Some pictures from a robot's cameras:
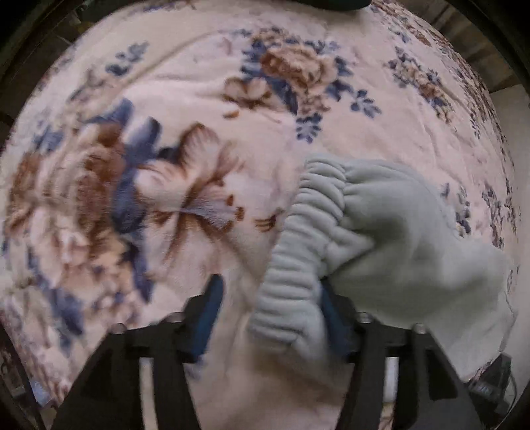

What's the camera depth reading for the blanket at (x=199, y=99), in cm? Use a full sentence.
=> The depth of the blanket at (x=199, y=99) is 16.3 cm.
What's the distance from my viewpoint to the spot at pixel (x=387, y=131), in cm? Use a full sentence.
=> The distance between the lens and the spot at pixel (x=387, y=131) is 19.6 cm.
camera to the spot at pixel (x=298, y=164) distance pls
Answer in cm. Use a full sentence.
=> The distance between the lens and the spot at pixel (x=298, y=164) is 17.3 cm.
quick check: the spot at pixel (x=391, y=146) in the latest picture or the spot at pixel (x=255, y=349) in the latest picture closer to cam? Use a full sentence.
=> The nearer to the camera, of the spot at pixel (x=391, y=146) in the latest picture and the spot at pixel (x=255, y=349) in the latest picture, is the spot at pixel (x=255, y=349) in the latest picture.
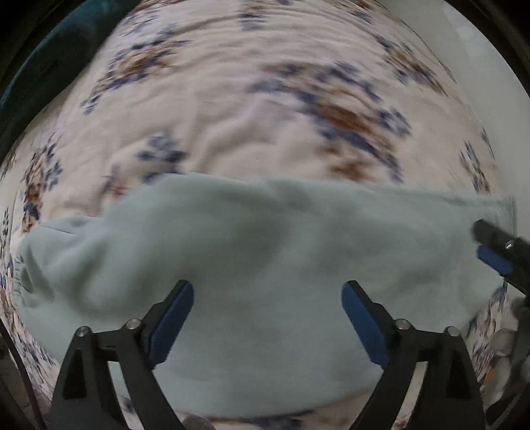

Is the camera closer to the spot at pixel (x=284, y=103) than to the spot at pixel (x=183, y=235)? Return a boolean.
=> false
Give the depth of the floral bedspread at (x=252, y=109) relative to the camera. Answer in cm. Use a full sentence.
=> The estimated depth of the floral bedspread at (x=252, y=109) from the camera is 21.3 cm.
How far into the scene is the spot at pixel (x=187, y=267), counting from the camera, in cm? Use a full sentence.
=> The estimated depth of the spot at pixel (x=187, y=267) from the camera is 15.0 cm.
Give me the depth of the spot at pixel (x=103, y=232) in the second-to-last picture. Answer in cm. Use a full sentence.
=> The depth of the spot at pixel (x=103, y=232) in the second-to-last picture is 13.7 cm.
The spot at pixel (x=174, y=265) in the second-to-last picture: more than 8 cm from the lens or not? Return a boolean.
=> true
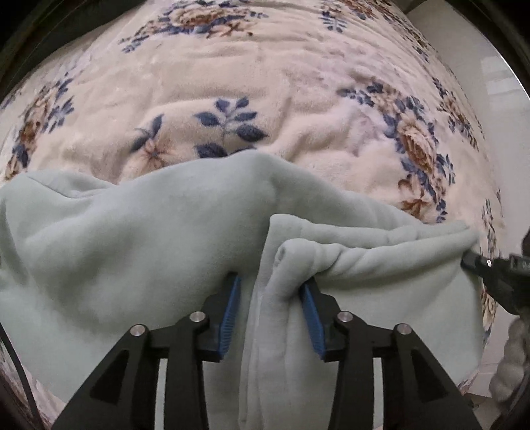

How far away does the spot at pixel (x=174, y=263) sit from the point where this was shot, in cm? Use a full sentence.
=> In camera coordinates, the spot at pixel (x=174, y=263) has a depth of 9.4 cm.
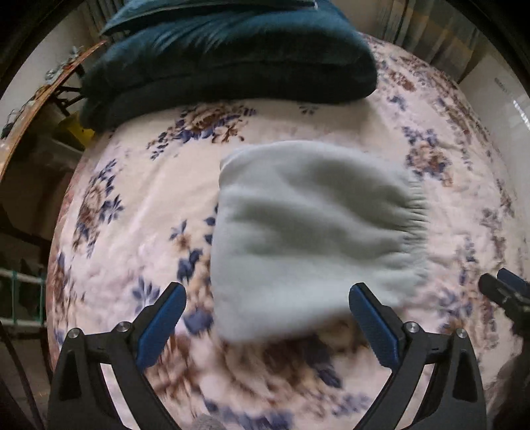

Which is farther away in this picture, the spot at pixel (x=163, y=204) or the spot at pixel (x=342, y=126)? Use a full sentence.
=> Between the spot at pixel (x=163, y=204) and the spot at pixel (x=342, y=126), the greater distance from the camera belongs to the spot at pixel (x=342, y=126).
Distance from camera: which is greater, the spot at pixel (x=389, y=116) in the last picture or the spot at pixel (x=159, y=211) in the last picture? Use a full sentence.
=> Of the spot at pixel (x=389, y=116) in the last picture and the spot at pixel (x=159, y=211) in the last picture, the more remote from the camera is the spot at pixel (x=389, y=116) in the last picture.
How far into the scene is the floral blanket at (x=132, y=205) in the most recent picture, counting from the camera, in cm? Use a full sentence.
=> By my estimate, the floral blanket at (x=132, y=205) in the most recent picture is 27.9 cm from the camera.
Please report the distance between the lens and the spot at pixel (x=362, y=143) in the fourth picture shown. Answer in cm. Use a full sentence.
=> The camera sees the spot at pixel (x=362, y=143) in the fourth picture shown at a depth of 32.4 cm.
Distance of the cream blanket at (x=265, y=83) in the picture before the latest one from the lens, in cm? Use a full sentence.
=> By my estimate, the cream blanket at (x=265, y=83) in the picture before the latest one is 17.0 cm from the camera.
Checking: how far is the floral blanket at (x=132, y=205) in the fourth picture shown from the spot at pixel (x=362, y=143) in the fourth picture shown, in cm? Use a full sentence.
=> Taking depth into account, the floral blanket at (x=132, y=205) in the fourth picture shown and the spot at pixel (x=362, y=143) in the fourth picture shown are 41.8 cm apart.
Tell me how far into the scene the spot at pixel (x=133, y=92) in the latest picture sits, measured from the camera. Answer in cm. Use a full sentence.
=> From the lens, the spot at pixel (x=133, y=92) in the latest picture is about 33.3 cm away.
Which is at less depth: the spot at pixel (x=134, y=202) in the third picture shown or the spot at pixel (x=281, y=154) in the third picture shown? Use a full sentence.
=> From the camera's viewpoint, the closer of the spot at pixel (x=134, y=202) in the third picture shown and the spot at pixel (x=281, y=154) in the third picture shown is the spot at pixel (x=134, y=202) in the third picture shown.
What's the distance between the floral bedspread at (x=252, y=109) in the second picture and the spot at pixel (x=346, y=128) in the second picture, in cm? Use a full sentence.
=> The real-world distance between the floral bedspread at (x=252, y=109) in the second picture and the spot at pixel (x=346, y=128) in the second picture is approximately 11.8 cm.
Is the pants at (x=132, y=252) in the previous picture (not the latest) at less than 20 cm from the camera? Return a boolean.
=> true
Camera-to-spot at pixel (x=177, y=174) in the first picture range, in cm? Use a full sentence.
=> The spot at pixel (x=177, y=174) in the first picture has a depth from the camera of 15.0 cm.
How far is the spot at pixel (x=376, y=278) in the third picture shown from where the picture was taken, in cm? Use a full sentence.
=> The camera is separated from the spot at pixel (x=376, y=278) in the third picture shown by 10.8 cm.
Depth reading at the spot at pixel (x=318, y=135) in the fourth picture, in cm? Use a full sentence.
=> From where the picture was taken, the spot at pixel (x=318, y=135) in the fourth picture is about 32.4 cm away.
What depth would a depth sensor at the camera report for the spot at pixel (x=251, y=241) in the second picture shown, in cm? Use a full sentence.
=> Seen from the camera, the spot at pixel (x=251, y=241) in the second picture shown lies at a depth of 16.0 cm.
